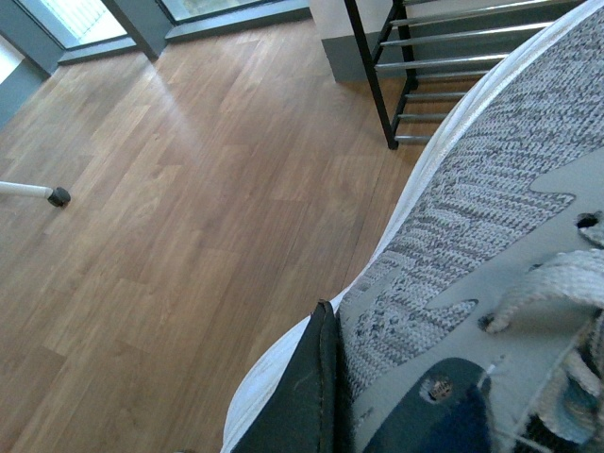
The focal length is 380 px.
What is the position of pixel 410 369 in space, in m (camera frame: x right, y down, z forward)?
(0.020, 0.026, 0.070)

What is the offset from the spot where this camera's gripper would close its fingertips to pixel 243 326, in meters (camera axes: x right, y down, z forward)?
(-0.116, 0.155, 0.602)

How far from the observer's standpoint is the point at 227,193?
0.929 metres

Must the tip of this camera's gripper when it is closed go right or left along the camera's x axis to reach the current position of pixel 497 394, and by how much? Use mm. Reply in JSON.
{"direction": "right", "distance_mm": 24}

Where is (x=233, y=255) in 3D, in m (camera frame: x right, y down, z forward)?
(-0.146, 0.050, 0.812)

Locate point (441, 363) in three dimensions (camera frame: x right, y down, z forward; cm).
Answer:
(2.5, 2.4, 6.8)

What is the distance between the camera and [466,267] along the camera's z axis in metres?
0.076

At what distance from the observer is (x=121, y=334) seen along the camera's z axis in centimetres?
82.2

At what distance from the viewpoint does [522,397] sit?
0.061 m

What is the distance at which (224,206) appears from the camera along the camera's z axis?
2.989 feet

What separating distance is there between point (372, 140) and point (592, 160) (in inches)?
31.07

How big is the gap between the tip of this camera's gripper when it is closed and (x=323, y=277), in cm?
59.4

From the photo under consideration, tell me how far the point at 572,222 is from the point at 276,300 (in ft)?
2.151

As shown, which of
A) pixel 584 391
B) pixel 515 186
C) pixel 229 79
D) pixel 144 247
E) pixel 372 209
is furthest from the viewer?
pixel 229 79

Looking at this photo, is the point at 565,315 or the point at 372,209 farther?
the point at 372,209

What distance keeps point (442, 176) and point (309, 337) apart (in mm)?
59

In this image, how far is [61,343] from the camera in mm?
883

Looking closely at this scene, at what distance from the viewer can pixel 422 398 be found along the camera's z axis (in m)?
0.064

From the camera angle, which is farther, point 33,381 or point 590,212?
point 33,381

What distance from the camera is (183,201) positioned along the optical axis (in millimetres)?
981

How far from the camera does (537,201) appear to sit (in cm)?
7.6

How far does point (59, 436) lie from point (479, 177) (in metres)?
0.940

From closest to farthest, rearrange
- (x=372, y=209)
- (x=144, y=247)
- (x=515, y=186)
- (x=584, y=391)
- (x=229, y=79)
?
(x=584, y=391) < (x=515, y=186) < (x=372, y=209) < (x=144, y=247) < (x=229, y=79)

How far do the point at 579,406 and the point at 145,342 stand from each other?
835mm

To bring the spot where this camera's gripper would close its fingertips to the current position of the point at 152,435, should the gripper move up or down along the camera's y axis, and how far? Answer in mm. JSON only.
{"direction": "down", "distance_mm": 341}

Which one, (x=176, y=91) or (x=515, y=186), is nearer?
(x=515, y=186)

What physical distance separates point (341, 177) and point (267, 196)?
17.7cm
